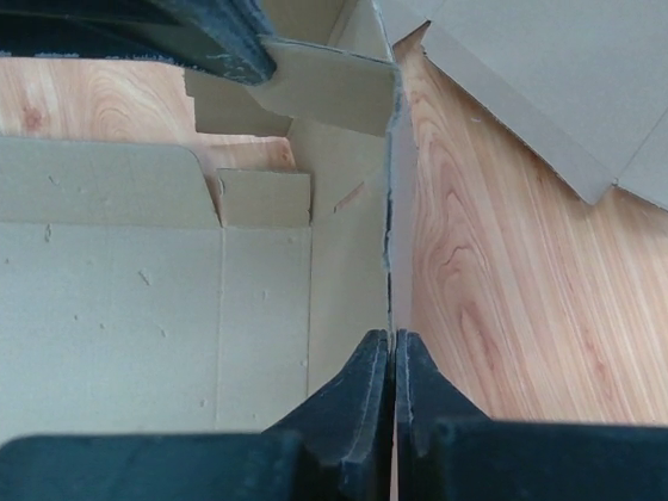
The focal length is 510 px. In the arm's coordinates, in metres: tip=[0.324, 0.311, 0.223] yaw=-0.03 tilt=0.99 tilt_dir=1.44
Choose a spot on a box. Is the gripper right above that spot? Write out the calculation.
Box: pixel (122, 303)
Going straight down, the gripper lands at: (338, 342)
Error right in the image ≈ -0.141 m
Error up in the image ≈ 0.026 m
Image right, in the arm's axes = (cos(yaw), sin(yaw)) = (cos(-0.03), sin(-0.03)) = (1.000, -0.030)
Image up, in the arm's axes = (-sin(yaw), cos(yaw)) = (0.030, 1.000)
Move = error right × image right + error up × image up = -0.141 × (1.000, -0.030) + 0.026 × (0.030, 1.000) = (-0.140, 0.030) m
New position = tip + move = (0.324, 0.311) + (-0.140, 0.030) = (0.184, 0.341) m
Length of the move = √((-0.140)² + 0.030²) = 0.143 m
Lined up (within 0.02 m)? 0.143 ≥ 0.02, so no
